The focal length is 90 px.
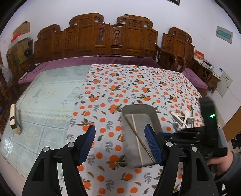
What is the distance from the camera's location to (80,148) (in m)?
0.07

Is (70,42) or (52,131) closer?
(52,131)

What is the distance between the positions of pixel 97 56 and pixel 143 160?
4.033 feet

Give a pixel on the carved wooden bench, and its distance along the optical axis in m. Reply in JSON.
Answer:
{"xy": [96, 39], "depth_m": 1.043}

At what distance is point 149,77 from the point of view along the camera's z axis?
22.83 inches

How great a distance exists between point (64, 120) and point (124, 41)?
1.23 m

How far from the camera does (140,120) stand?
13.41 inches

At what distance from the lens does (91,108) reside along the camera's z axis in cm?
36.7

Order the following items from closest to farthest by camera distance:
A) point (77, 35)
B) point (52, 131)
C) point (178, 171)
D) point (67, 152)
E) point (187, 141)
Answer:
point (67, 152) → point (187, 141) → point (178, 171) → point (52, 131) → point (77, 35)

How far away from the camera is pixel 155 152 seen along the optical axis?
81 mm

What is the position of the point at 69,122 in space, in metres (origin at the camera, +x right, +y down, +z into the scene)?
(-0.197, 0.077, 0.314)

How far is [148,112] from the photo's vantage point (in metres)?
0.35

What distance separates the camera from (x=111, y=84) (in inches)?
19.32

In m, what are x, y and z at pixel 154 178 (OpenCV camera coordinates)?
(0.103, 0.228, 0.194)

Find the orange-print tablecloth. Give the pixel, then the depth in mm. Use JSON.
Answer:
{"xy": [114, 84], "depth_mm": 490}

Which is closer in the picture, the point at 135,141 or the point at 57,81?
the point at 135,141

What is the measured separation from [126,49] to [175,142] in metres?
1.30

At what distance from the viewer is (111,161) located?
0.23 metres

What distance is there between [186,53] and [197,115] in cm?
140.7
